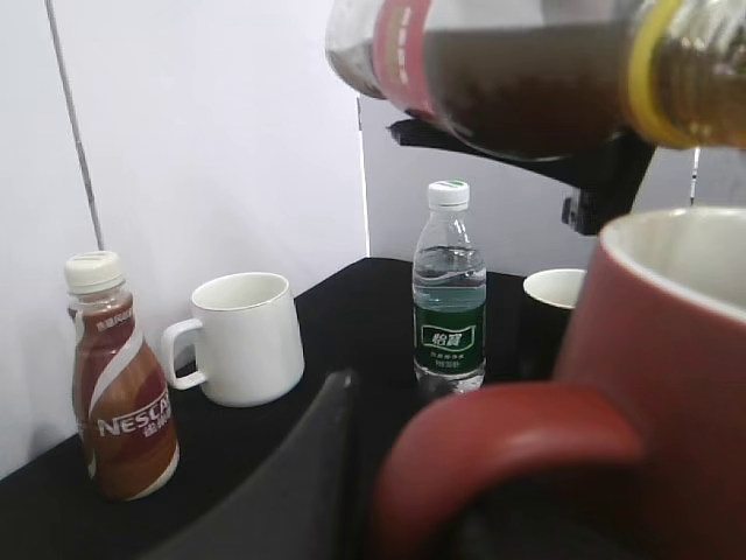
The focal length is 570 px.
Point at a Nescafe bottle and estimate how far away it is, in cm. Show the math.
Pixel: (117, 385)
Opposite edges: (91, 252), (140, 497)
Span in pixels = sqrt((140 - 91)**2 + (497 - 252)**2) = 250 px
True span ~ 16.3 cm
Depth = focal length * true span / span in pixels = 570 * 16.3 / 250 = 37.2 cm
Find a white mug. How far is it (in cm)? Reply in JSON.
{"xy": [245, 338], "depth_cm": 46.4}
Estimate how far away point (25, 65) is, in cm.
39.9
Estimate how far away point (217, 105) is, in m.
0.555
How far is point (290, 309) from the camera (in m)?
0.500
